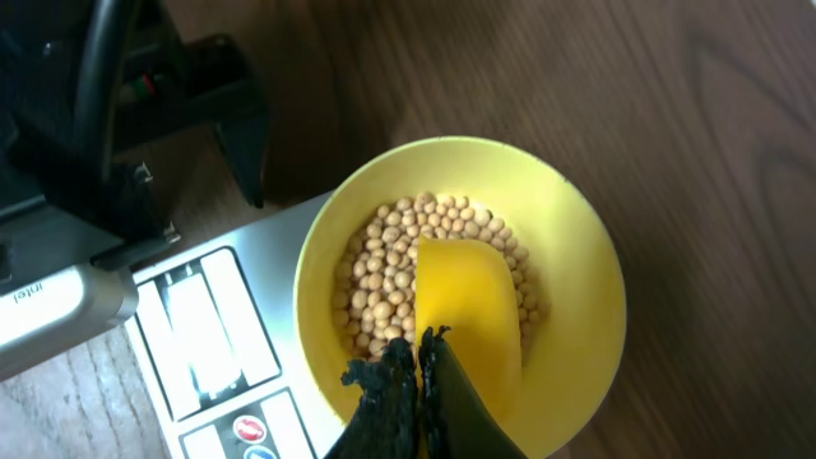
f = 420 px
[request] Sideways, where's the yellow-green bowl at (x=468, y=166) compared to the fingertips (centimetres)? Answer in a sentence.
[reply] The lateral offset of the yellow-green bowl from the gripper fingertips is 2.6cm to the right.
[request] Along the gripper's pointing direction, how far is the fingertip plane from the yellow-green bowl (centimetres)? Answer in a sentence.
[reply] The yellow-green bowl lies ahead of the gripper tips, along the gripper axis, by 9.3cm.
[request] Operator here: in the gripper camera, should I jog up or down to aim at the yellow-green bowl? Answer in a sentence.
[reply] In the wrist camera frame, the gripper points at the yellow-green bowl by going up.
